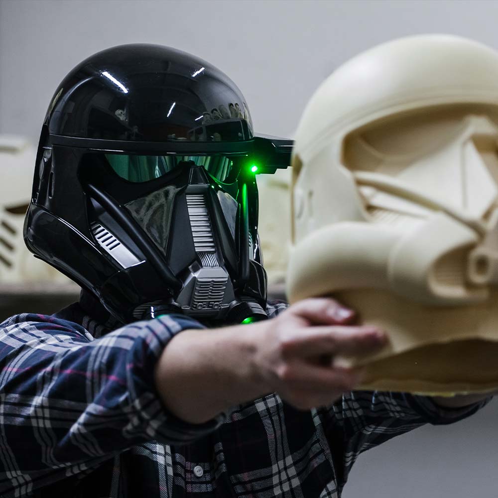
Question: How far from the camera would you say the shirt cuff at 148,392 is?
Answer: 3.5 feet

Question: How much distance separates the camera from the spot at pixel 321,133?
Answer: 3.3 feet

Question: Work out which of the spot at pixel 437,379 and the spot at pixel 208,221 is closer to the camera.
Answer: The spot at pixel 437,379

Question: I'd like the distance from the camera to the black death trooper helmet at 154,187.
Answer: 4.5 feet

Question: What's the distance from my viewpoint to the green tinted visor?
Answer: 4.6 feet

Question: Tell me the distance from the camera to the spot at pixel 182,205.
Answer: 4.5 feet

